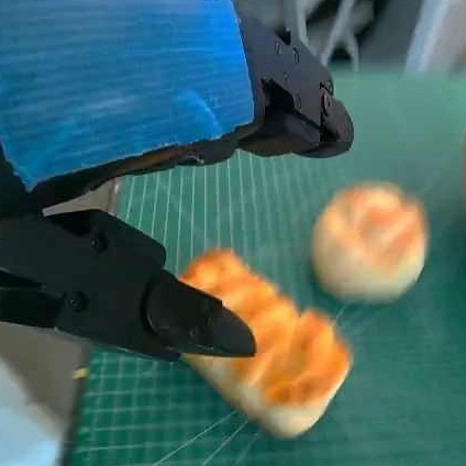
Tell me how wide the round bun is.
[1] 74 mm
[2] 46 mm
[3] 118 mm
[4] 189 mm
1
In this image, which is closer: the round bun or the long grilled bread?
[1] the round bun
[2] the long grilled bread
2
